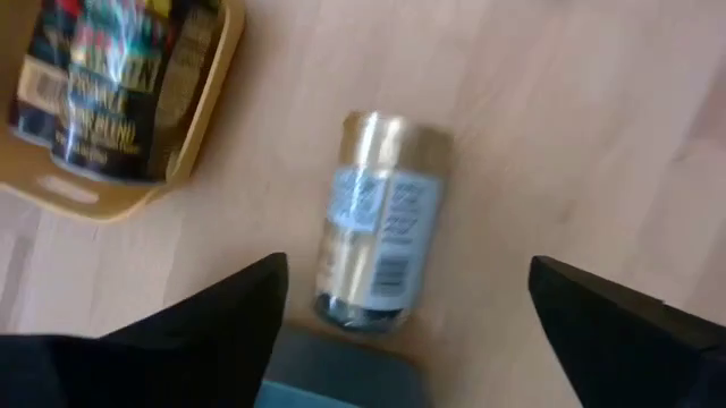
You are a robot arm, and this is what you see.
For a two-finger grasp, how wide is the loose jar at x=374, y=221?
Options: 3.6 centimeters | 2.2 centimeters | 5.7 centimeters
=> 5.7 centimeters
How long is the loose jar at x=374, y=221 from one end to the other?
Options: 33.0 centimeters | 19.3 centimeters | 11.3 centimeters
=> 11.3 centimeters
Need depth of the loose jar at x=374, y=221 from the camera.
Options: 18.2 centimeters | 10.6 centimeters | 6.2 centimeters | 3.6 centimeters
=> 18.2 centimeters
